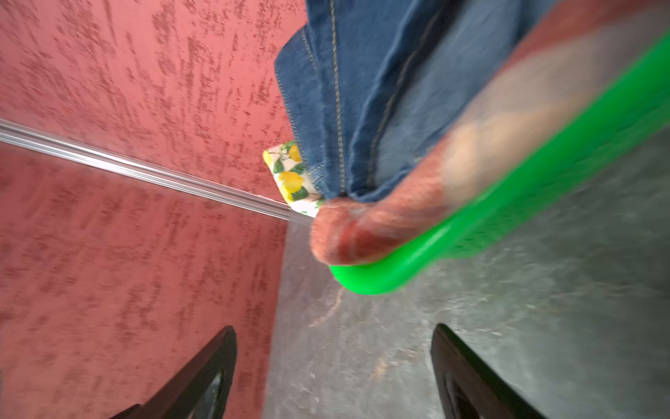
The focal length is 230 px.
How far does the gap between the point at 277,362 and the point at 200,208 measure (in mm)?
424

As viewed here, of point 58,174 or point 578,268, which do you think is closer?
point 578,268

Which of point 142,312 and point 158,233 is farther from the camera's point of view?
point 158,233

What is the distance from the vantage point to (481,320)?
0.159 metres

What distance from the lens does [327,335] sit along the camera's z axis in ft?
1.097

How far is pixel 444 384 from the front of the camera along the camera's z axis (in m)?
0.080

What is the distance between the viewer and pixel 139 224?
1.899ft

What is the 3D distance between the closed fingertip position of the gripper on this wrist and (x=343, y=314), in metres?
0.234

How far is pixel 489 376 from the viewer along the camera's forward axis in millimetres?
64

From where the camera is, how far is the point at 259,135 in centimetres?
49.5

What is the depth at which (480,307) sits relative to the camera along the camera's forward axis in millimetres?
162

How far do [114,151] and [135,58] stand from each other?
295 millimetres

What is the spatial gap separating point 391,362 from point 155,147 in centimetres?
60.9

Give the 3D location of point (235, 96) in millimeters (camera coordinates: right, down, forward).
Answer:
(-168, -179, 418)

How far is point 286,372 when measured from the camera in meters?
0.432

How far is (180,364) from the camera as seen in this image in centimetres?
50.8

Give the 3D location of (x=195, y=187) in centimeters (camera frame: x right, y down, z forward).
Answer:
(-37.1, -4.3, 64.9)

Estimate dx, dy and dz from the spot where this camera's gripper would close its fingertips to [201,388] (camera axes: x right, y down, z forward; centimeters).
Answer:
(-3.9, 0.4, -2.1)

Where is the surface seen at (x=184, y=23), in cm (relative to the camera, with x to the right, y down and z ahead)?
(-20.1, -23.3, 32.4)

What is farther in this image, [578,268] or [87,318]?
[87,318]

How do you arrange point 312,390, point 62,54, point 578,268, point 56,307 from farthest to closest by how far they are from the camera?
1. point 56,307
2. point 62,54
3. point 312,390
4. point 578,268

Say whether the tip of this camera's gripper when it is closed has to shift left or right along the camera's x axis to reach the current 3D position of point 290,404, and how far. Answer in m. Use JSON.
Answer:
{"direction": "left", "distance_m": 0.065}

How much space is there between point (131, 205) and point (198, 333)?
0.339 meters

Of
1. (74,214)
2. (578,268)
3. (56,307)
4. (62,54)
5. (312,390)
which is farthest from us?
(74,214)

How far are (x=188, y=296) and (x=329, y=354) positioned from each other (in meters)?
0.419

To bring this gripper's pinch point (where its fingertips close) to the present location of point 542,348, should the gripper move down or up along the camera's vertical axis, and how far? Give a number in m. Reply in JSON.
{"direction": "down", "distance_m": 0.023}

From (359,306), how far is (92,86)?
560 mm
